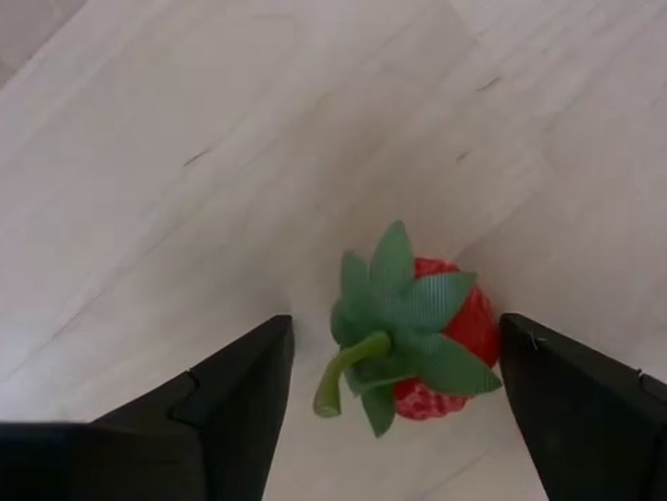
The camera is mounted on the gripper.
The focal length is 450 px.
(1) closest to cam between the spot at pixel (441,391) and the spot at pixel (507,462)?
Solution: The spot at pixel (441,391).
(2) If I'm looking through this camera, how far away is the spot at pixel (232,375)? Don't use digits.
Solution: Eight centimetres.
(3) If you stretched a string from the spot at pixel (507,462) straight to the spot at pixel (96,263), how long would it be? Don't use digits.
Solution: Eleven centimetres.
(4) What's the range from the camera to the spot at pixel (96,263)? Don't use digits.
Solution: Ten centimetres.
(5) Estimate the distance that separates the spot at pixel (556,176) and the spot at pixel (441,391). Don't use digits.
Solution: Five centimetres.
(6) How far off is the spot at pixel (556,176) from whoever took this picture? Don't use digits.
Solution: Ten centimetres.
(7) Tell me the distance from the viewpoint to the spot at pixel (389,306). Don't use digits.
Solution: Nine centimetres.
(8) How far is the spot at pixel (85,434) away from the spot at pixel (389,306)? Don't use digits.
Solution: Six centimetres.
